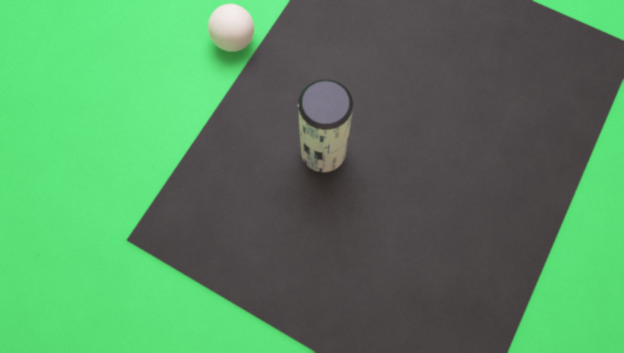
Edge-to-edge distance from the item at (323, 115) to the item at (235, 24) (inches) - 5.4 in
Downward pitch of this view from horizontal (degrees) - 72°
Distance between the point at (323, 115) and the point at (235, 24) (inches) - 8.1 in
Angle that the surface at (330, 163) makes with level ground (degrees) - 90°
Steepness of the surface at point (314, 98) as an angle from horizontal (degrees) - 0°
